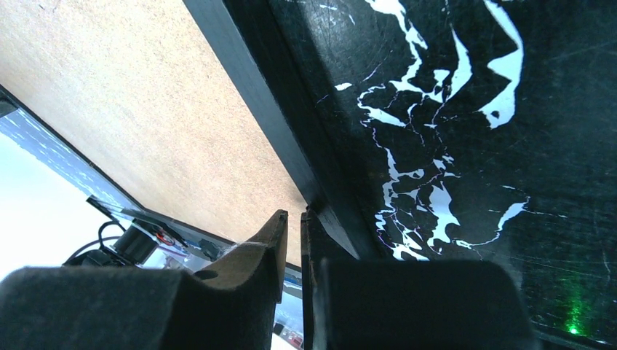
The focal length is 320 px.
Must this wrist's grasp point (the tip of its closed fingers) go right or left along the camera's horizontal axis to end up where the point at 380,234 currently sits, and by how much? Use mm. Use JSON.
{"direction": "right", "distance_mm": 45}

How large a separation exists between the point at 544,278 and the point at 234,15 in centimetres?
14.7

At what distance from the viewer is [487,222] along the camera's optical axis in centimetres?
11.7

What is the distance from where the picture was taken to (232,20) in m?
0.083

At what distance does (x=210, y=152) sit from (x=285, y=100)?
8.5 cm

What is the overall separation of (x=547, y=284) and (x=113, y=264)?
1.951ft

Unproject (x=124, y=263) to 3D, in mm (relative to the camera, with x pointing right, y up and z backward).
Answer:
(-319, -147, -539)

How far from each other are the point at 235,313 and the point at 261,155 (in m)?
0.098

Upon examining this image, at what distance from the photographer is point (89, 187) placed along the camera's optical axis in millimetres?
625

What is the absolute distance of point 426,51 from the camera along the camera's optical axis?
0.079 metres

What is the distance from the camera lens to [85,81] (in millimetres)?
186

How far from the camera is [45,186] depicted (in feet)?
2.310

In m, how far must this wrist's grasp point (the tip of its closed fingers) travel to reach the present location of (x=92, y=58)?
0.128

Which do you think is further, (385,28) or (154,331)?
(385,28)

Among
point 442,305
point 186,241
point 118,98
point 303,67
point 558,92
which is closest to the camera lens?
point 442,305

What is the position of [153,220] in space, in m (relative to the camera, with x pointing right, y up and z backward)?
(-0.255, -0.069, -0.516)

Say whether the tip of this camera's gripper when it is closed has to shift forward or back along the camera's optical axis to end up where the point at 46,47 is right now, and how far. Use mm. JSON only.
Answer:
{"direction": "forward", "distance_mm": 28}

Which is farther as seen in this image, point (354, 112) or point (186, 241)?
point (186, 241)

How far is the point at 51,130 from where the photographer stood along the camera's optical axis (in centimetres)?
35.2

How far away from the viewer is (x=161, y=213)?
0.385 m

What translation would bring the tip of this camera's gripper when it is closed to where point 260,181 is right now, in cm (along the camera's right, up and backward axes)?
(-1.8, 1.6, -2.0)

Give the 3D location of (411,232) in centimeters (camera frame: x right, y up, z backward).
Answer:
(4.8, -2.6, -14.9)

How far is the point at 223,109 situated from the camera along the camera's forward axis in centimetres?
13.2

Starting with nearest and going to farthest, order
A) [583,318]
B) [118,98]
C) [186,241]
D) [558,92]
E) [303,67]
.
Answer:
[558,92] < [303,67] < [583,318] < [118,98] < [186,241]

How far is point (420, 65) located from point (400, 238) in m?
0.098

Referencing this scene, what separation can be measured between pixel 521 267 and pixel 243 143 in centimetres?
12.9

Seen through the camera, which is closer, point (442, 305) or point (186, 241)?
point (442, 305)
